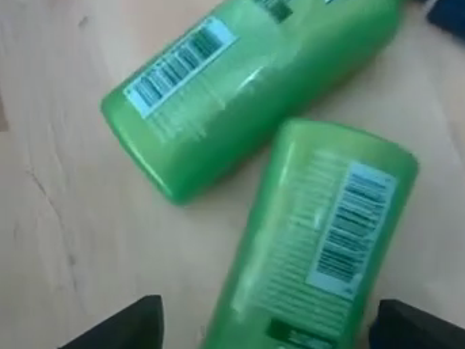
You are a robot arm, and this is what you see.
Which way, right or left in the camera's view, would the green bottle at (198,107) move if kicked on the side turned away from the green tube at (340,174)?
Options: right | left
right
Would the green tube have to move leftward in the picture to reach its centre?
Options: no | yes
yes
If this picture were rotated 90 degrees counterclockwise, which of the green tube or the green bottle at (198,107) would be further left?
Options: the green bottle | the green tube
the green bottle
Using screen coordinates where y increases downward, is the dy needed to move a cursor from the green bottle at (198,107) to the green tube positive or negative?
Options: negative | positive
positive
